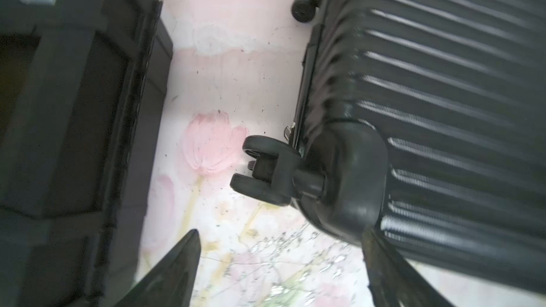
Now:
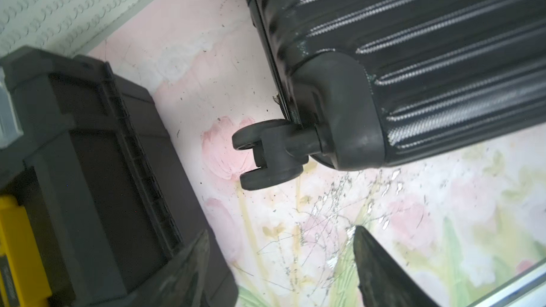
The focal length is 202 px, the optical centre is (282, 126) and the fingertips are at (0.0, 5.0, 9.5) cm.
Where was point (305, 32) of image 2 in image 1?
[356, 100]
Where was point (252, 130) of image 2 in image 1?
[272, 143]
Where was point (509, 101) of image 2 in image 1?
[474, 248]
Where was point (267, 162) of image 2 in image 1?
[272, 178]
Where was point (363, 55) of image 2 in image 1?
[392, 146]
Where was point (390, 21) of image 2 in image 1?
[421, 135]
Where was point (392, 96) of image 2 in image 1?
[400, 190]
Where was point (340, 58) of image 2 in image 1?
[375, 137]
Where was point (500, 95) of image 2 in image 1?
[470, 238]
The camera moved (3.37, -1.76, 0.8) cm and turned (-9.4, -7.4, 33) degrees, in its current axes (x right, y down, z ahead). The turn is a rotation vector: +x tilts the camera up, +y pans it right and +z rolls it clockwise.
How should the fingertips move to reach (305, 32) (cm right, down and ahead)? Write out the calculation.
Match in image 1: (356, 100)
Lens distortion: small
Without the rotation = (356, 100) rotated by (9.4, 7.4, -33) degrees = (351, 16)
Disparity in x = 351 - 305 = 46 px
Pixels from centre = 351 - 282 = 69 px
Depth = (focal length * move right - pixels from centre * move ahead) / disparity = (202 * 3.37 - 69 * 0.8) / 46 = (680.74 - 55.2) / 46 = 625.54 / 46 = 13.6 cm
Right of the camera ~ 1.6 cm
Down from the camera ~ -5.9 cm
Offset = (right, down, depth) - fingertips = (1.6, -5.9, 13.6) - (0.0, 5.0, 9.5) = (1.6, -10.9, 4.1) cm
Would closing now pinch that exact spot? no
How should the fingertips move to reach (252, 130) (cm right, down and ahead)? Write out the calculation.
Match in image 1: (272, 143)
Lens distortion: small
Without the rotation = (272, 143) rotated by (9.4, 7.4, -33) degrees = (298, 107)
Disparity in x = 298 - 252 = 46 px
Pixels from centre = 298 - 282 = 16 px
Depth = (focal length * move right - pixels from centre * move ahead) / disparity = (202 * 3.37 - 16 * 0.8) / 46 = (680.74 - 12.8) / 46 = 667.94 / 46 = 14.5 cm
Right of the camera = (x - centre x) * depth / focal length = (252 - 282) * 14.5 / 202 = -2.2 cm
Down from the camera = (y - centre y) * depth / focal length = (130 - 126) * 14.5 / 202 = 0.3 cm
Offset = (right, down, depth) - fingertips = (-2.2, 0.3, 14.5) - (0.0, 5.0, 9.5) = (-2.2, -4.7, 5.0) cm
Would closing now pinch that exact spot? no
